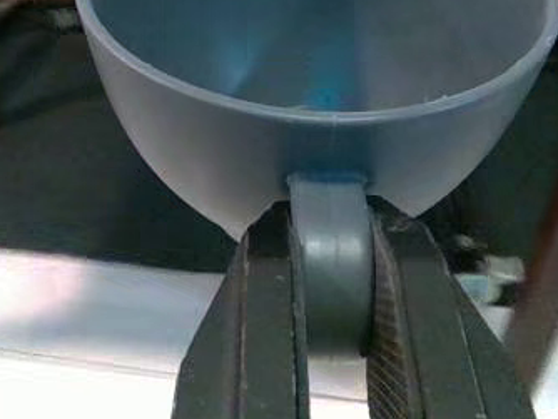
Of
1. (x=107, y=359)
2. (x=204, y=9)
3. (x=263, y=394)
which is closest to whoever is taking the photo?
(x=263, y=394)

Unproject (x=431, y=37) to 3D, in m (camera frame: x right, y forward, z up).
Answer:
(0.037, 0.160, 0.041)

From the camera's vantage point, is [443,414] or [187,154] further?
[187,154]

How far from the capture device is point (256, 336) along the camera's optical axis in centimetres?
7.4

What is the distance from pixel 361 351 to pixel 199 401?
3.1cm

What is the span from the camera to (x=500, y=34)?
13.7 centimetres

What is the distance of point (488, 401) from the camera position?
7.1cm

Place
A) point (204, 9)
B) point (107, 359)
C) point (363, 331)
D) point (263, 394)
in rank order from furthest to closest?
point (107, 359), point (204, 9), point (363, 331), point (263, 394)

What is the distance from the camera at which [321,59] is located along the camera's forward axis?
180 millimetres

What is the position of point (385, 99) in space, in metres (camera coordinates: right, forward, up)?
(0.028, 0.176, 0.029)

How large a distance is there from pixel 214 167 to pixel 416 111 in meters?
0.03

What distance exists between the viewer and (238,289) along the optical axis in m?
0.08

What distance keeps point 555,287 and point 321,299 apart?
1.927 feet

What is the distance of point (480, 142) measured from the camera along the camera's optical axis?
0.378 feet

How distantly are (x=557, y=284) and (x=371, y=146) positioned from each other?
0.57 metres

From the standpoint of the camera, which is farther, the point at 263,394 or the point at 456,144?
the point at 456,144

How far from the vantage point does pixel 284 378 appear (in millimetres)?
70

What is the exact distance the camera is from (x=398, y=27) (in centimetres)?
16.6

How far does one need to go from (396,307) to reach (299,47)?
0.372ft

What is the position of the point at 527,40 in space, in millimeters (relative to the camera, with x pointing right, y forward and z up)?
(46, 124, 31)

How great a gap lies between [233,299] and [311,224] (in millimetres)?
17

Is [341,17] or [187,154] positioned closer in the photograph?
[187,154]

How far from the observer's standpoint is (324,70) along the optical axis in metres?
0.18
